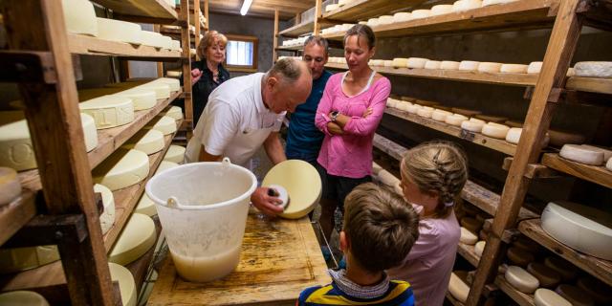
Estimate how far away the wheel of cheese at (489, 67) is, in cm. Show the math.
Opposite edges: (477, 66), (500, 67)
True span ≈ 13.4 cm
Span in the image = √((500 - 477)² + (67 - 66)²) = 23 px
Focal length ≈ 290 px
Distance = focal length · true span / span in the image = 290 · 13.4 / 23 = 169.0 cm
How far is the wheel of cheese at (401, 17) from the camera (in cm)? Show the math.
Opposite edges: (393, 18), (411, 15)
True span ≈ 15.4 cm
Span in the image = √((411 - 393)² + (18 - 15)²) = 18 px
Distance = focal length · true span / span in the image = 290 · 15.4 / 18 = 248.1 cm
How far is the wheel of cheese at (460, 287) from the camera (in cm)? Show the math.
Opposite edges: (452, 272), (464, 302)
True span ≈ 20.1 cm
Span in the image = √((464 - 452)² + (302 - 272)²) = 32 px
Distance = focal length · true span / span in the image = 290 · 20.1 / 32 = 182.2 cm
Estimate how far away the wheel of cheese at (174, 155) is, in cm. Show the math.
Opposite edges: (164, 156), (183, 159)
True span ≈ 17.4 cm
Span in the image = √((183 - 164)² + (159 - 156)²) = 19 px
Distance = focal length · true span / span in the image = 290 · 17.4 / 19 = 265.6 cm
